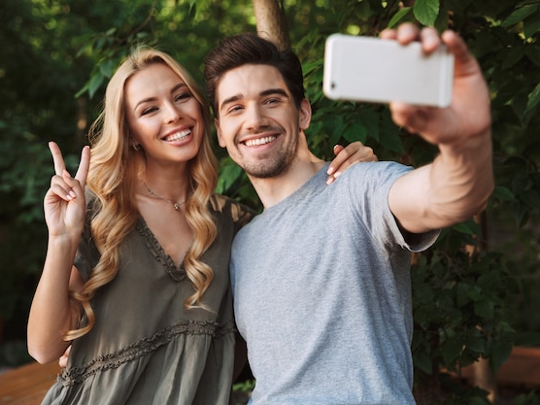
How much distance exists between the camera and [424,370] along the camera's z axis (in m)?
2.46

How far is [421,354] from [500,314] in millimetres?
398

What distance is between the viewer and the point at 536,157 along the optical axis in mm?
2829

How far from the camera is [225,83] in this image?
2.27m

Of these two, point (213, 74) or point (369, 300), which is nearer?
point (369, 300)

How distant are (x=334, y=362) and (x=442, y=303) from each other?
33.6 inches

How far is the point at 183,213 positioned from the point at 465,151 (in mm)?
1409

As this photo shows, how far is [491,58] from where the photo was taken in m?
2.59

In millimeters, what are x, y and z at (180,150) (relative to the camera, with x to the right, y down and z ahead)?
(-300, -175, 2395)

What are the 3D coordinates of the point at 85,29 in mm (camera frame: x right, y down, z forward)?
(-1918, -1802, 7458)

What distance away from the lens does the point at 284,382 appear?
6.17 ft

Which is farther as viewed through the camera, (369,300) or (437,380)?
(437,380)

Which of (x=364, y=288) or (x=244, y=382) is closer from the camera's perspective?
(x=364, y=288)

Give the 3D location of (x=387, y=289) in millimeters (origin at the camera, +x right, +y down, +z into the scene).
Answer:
(304, 227, 1868)

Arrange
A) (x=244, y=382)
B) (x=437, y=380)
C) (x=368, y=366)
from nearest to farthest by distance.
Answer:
(x=368, y=366) → (x=437, y=380) → (x=244, y=382)

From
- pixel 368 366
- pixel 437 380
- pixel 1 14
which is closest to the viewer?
pixel 368 366

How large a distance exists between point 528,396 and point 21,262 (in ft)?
22.0

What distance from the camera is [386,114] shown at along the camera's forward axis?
2.39m

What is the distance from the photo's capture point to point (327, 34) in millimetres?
2776

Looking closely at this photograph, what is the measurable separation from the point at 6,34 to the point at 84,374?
5.89 meters

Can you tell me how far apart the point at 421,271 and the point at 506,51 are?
2.72 ft

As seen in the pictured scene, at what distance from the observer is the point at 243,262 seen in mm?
2247

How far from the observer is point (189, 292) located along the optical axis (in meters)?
2.28
